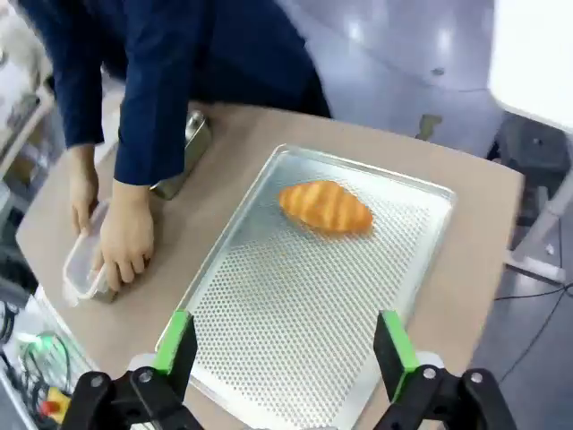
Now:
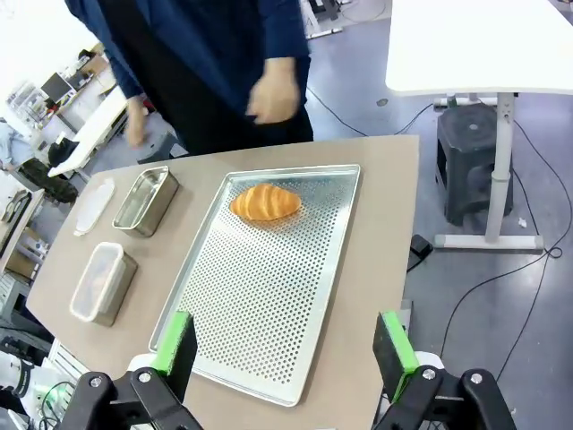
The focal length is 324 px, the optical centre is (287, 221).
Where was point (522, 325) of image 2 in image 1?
[522, 353]
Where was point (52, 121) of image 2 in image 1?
hidden
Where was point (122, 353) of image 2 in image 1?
[121, 342]
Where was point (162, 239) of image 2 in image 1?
[183, 209]
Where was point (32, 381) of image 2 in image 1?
[16, 329]
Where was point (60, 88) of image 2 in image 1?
out of view
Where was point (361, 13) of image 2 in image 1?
out of view
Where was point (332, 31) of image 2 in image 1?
out of view
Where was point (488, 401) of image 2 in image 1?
on the gripper
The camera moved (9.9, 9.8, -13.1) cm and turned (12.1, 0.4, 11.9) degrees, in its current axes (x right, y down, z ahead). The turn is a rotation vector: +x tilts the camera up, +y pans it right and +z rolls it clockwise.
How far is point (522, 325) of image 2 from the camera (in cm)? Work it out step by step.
Same point in image 1: (522, 353)
Lens distortion: too large to triangulate
Estimated depth ~ 97.2 cm
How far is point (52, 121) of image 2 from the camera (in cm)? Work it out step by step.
Same point in image 1: hidden, so can't triangulate
Estimated depth ~ 345.7 cm
